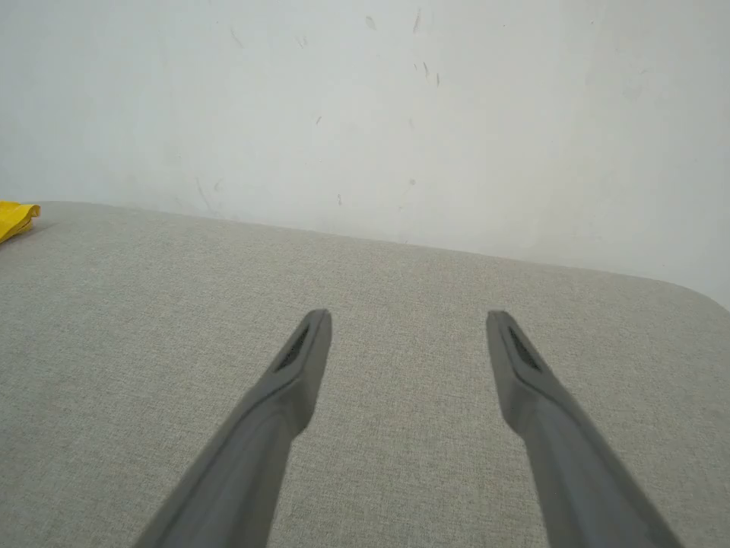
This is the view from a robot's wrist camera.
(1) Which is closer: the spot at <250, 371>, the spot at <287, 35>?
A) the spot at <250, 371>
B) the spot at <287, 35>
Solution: A) the spot at <250, 371>
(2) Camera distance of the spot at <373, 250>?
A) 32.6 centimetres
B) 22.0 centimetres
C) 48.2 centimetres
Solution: C) 48.2 centimetres
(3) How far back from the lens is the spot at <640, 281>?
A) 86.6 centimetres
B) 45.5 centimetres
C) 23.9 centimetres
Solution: B) 45.5 centimetres
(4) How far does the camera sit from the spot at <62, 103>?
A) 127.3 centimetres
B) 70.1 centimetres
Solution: B) 70.1 centimetres
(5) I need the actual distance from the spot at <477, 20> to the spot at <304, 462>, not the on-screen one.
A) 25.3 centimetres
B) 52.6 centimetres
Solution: B) 52.6 centimetres
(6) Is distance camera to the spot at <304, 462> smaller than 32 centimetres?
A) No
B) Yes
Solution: B) Yes
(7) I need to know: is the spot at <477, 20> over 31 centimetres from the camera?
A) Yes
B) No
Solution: A) Yes
